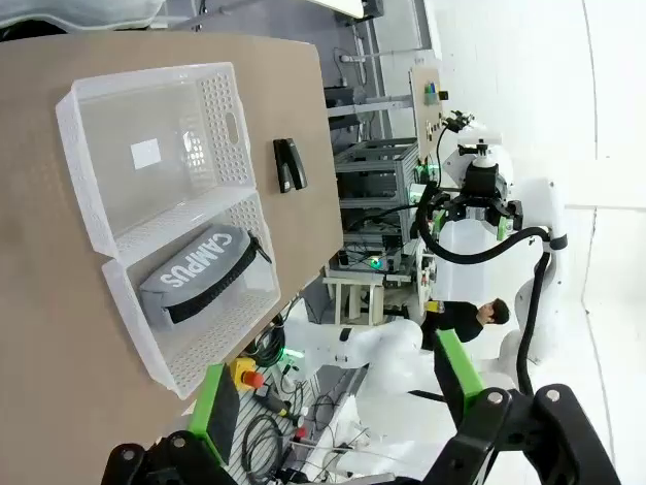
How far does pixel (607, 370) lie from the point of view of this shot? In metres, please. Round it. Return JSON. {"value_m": 2.8}
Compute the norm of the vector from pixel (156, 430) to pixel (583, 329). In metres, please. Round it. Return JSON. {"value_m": 4.4}
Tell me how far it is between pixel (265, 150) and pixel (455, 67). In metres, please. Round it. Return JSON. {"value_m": 3.4}
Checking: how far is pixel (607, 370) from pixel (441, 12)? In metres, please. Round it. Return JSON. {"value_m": 4.0}
